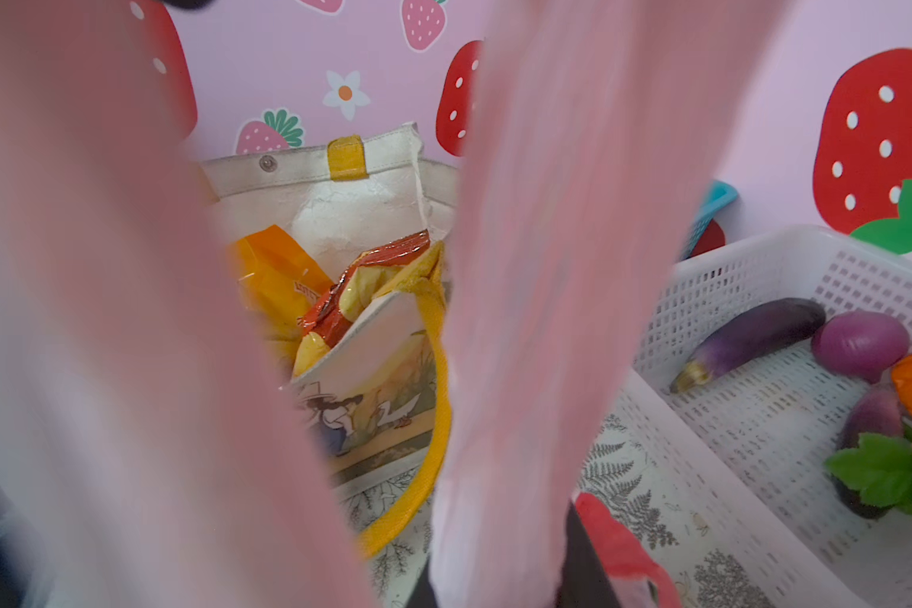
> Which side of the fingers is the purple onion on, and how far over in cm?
Right by 33.2 centimeters.
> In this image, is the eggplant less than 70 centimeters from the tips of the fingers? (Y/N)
Y.
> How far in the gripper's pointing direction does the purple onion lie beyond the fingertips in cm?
24.4 centimeters.
